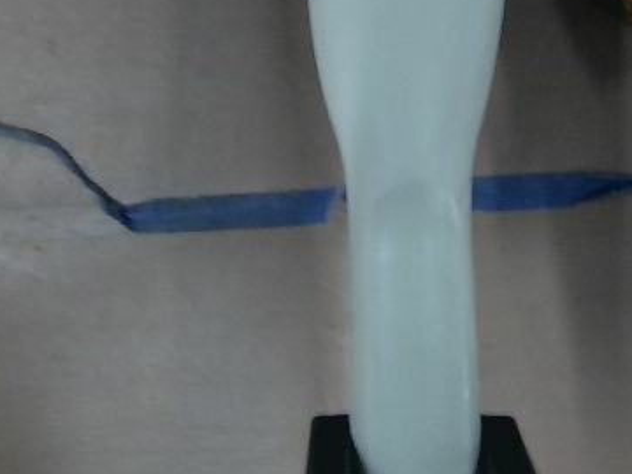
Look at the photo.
[INFO] 3D dist the spot at pixel (418, 160) to the spot at pixel (332, 93): 0.8 in
[INFO] the spot at pixel (362, 90) z-depth: 5.5 in
[INFO] closest to lens, the spot at pixel (594, 141) or the spot at pixel (418, 160): The spot at pixel (418, 160)
[INFO] direct distance the spot at pixel (594, 141)–the spot at pixel (193, 337): 4.9 in
[INFO] closest to lens, the spot at pixel (323, 246) or the spot at pixel (332, 93): The spot at pixel (332, 93)
[INFO] dist the spot at pixel (362, 90) to the spot at pixel (323, 246): 3.6 in
[INFO] sensor-to-spot at pixel (193, 337) distance: 9.4 in
